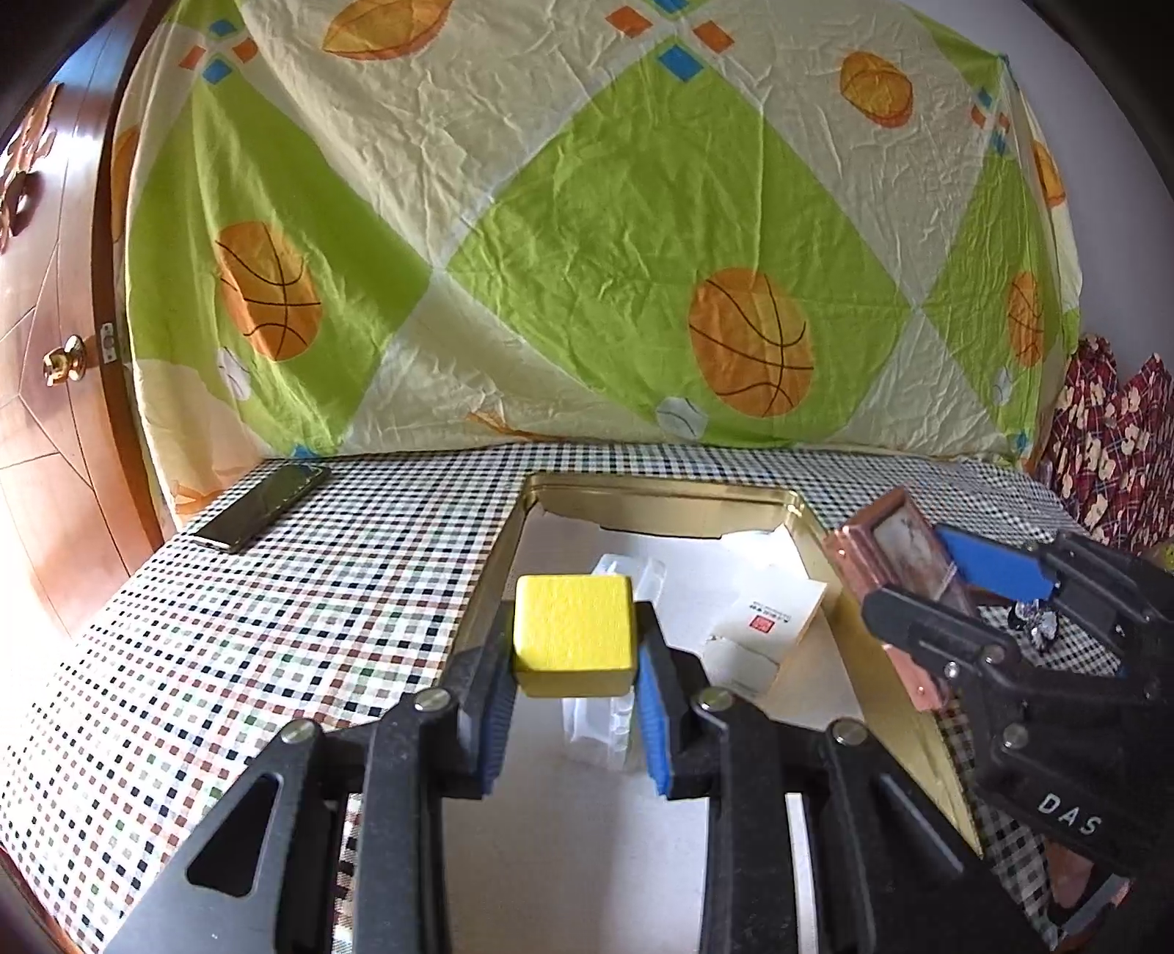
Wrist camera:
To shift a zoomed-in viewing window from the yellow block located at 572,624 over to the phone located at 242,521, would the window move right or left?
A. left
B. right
A
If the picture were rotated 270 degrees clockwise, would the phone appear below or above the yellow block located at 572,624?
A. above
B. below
B
